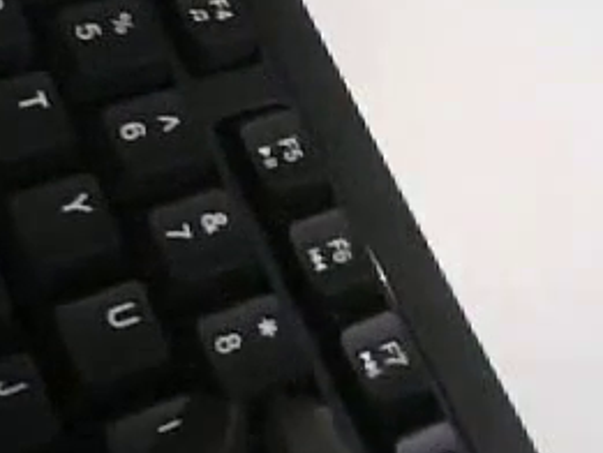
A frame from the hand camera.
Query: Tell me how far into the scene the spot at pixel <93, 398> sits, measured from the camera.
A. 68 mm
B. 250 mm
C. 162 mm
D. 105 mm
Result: C.
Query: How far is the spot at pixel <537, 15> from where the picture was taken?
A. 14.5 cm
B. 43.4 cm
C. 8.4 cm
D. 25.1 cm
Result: D.
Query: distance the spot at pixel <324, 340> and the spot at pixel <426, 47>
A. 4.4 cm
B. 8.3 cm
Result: B.
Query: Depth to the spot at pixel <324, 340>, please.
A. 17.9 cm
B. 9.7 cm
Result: A.
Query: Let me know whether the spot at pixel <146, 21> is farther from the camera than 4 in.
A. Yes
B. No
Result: A.
